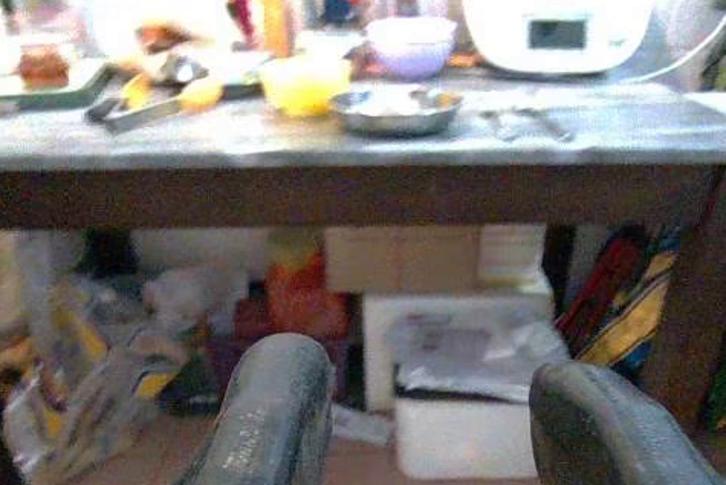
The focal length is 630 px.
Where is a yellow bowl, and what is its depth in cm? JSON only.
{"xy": [300, 84], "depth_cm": 70.1}
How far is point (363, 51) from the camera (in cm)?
92.6
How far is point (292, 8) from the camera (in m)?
1.098
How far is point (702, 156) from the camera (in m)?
0.630
